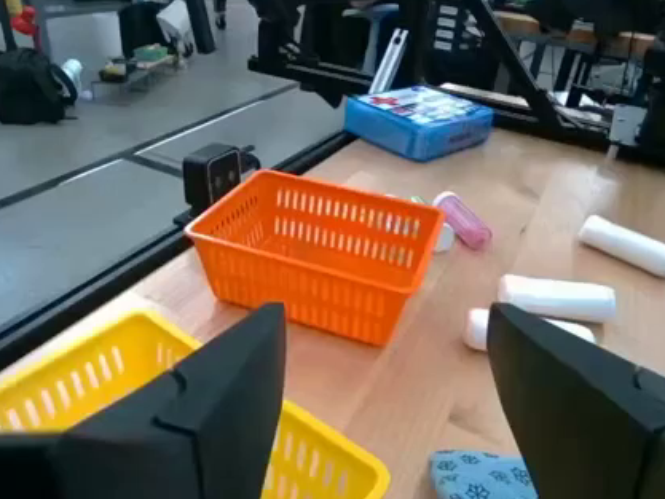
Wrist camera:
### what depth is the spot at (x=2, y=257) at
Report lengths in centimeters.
roughly 175.6 centimeters

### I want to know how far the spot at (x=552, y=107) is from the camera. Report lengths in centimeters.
roughly 68.8 centimeters

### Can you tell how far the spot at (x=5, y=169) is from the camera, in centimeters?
roughly 233.5 centimeters

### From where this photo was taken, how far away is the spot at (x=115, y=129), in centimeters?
roughly 284.0 centimeters

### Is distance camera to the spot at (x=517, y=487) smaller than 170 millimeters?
no

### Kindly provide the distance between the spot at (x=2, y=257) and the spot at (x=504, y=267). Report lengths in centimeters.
roughly 182.9 centimeters

